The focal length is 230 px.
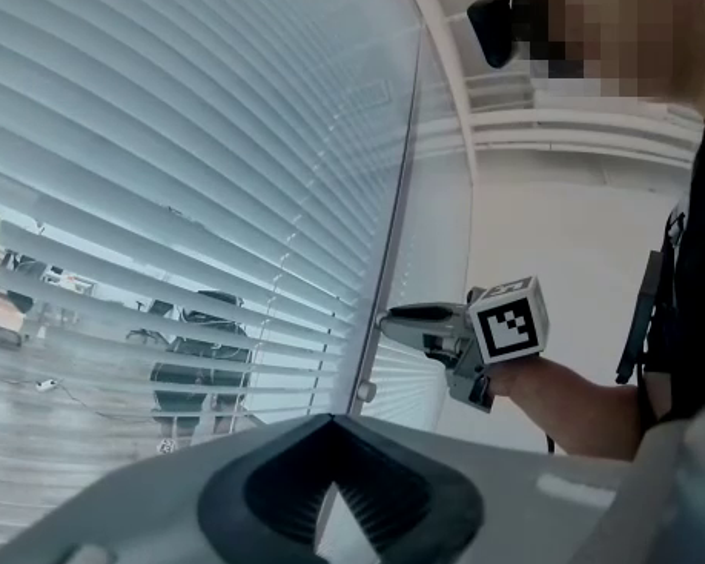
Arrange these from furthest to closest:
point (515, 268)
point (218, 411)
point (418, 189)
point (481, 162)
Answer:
point (481, 162)
point (515, 268)
point (418, 189)
point (218, 411)

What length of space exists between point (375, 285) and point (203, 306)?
247 mm

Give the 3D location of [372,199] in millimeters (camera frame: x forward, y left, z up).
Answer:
(357, -32, 131)

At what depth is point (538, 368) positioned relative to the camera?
0.210m

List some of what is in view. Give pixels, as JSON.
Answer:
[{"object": "white wall", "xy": [558, 260]}]

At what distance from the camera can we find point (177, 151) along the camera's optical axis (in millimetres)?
128

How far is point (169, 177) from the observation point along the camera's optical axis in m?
0.127

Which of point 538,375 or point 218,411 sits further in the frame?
point 538,375

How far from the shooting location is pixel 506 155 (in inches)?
67.25

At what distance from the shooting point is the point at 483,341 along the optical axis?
216 millimetres

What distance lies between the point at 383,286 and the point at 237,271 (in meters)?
0.228

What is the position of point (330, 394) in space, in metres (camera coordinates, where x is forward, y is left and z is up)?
(0.296, 0.028, -0.155)

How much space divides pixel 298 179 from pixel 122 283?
191 mm

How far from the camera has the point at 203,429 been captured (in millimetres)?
153

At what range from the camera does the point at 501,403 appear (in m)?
1.069

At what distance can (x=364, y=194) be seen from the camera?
34.0 cm

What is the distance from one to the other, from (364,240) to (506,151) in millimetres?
2208

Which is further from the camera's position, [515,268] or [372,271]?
[515,268]
